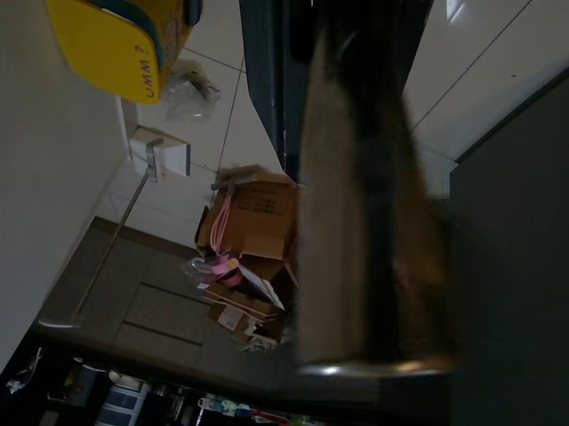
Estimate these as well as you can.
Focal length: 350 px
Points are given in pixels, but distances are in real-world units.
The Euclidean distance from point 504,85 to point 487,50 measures four inches.
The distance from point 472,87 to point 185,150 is thirty-seven inches.
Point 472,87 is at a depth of thirty-three inches.
